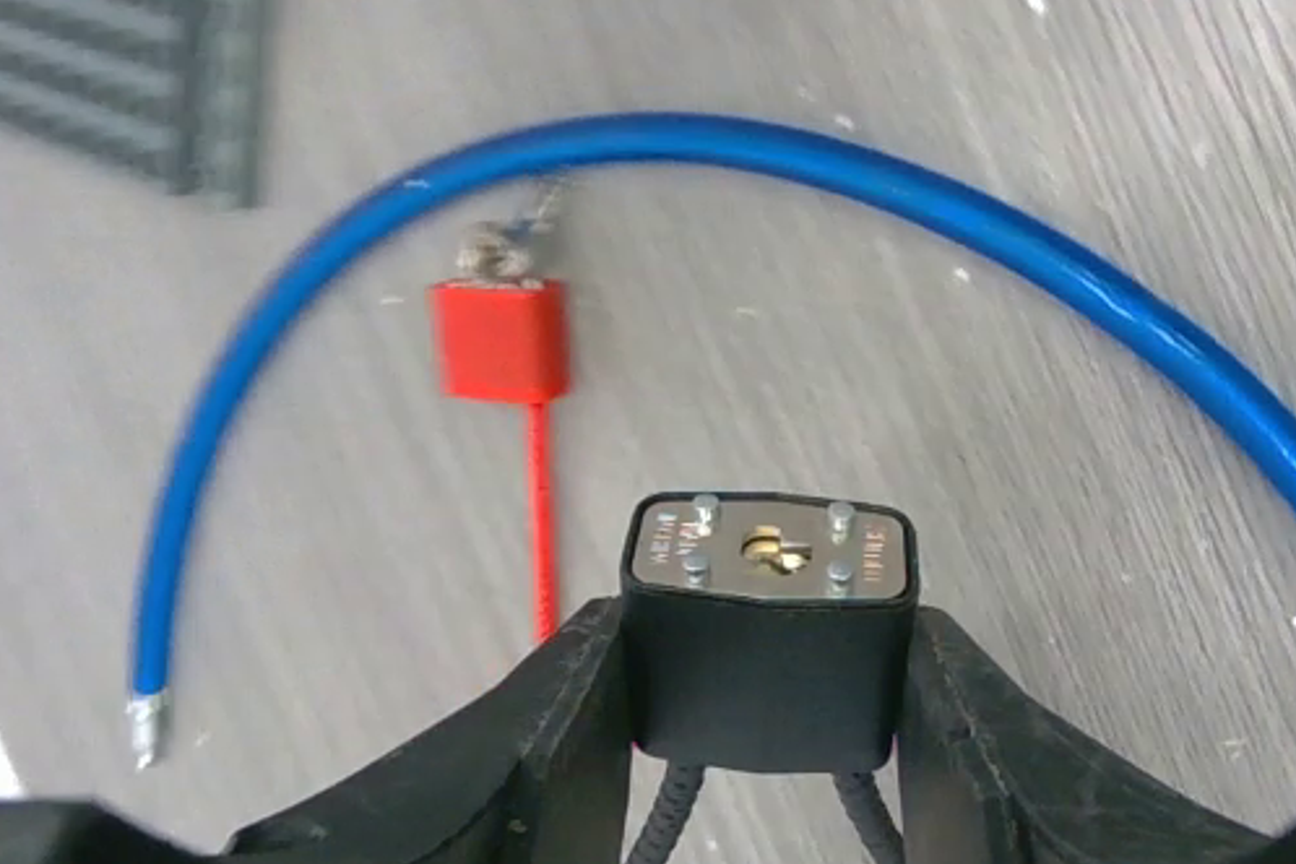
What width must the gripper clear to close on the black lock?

~1.3 inches

